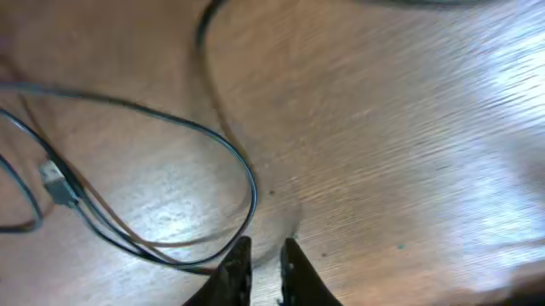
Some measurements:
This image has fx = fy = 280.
The distance from the fingertips to the small plug at pixel (59, 182) is 6.7 inches.
